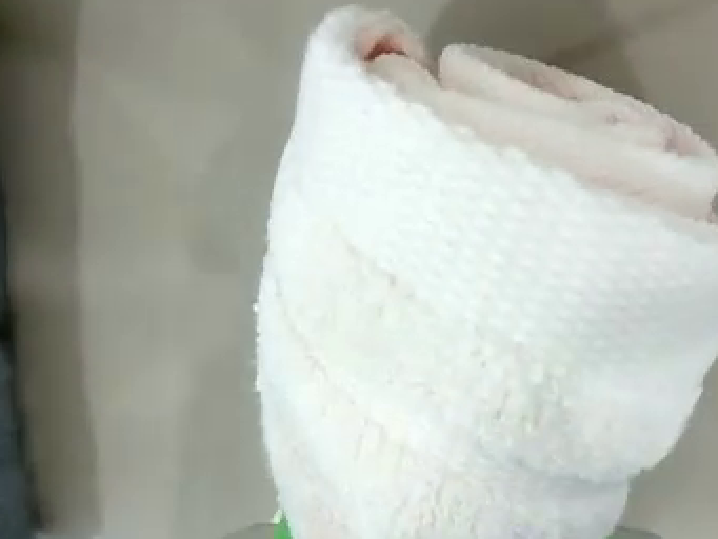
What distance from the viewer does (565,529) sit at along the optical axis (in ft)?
0.308

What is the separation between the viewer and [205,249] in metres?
0.181

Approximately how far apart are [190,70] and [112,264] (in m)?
0.057

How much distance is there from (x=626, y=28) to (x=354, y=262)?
0.079 metres

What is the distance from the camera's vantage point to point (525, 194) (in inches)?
3.04

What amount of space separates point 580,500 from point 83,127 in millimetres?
145

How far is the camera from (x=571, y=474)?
0.089 metres

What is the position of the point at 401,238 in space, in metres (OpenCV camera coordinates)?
(0.005, -0.003, 0.085)

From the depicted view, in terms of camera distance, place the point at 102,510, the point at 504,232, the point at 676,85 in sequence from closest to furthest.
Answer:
the point at 504,232, the point at 676,85, the point at 102,510

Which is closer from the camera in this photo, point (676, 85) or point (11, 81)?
point (676, 85)

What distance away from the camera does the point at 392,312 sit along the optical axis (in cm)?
8.8

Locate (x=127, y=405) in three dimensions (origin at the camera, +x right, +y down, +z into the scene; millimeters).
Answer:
(-67, 38, 211)

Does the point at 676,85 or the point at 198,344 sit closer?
the point at 676,85

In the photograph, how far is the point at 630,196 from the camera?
0.078 meters

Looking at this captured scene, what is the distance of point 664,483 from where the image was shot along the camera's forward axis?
0.543 feet

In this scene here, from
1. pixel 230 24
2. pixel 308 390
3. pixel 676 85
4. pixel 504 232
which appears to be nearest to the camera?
pixel 504 232

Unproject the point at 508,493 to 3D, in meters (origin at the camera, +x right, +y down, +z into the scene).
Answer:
(0.018, 0.027, 0.090)

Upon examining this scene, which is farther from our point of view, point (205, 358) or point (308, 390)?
point (205, 358)

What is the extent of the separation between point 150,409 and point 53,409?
3.9 cm

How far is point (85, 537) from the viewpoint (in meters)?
0.246

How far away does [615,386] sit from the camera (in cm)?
8.5

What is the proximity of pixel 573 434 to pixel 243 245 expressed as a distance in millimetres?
108
